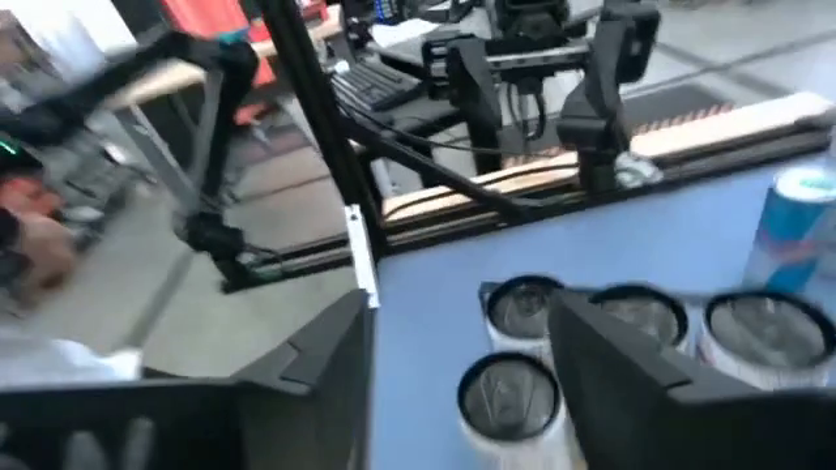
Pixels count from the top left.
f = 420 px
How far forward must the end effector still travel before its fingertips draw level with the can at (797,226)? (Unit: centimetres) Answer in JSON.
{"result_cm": 26.5}
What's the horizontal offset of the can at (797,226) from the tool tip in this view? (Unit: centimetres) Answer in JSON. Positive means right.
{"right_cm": 32.8}
